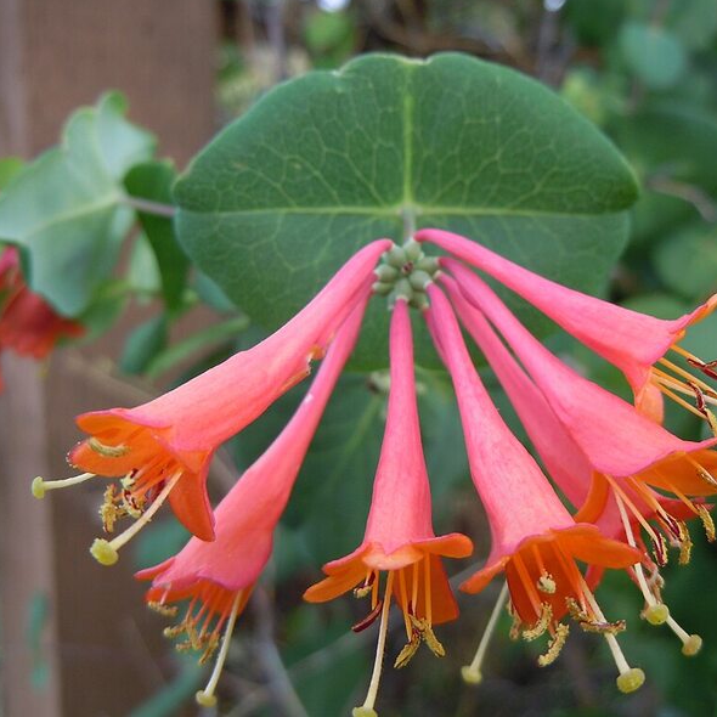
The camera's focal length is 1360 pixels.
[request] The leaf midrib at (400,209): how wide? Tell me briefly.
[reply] Roughly 0.1 centimetres.
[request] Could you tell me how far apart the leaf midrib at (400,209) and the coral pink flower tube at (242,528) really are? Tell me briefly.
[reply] Somewhere around 4.8 centimetres.
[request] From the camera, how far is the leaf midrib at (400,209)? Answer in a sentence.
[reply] The leaf midrib at (400,209) sits about 16.7 centimetres away.
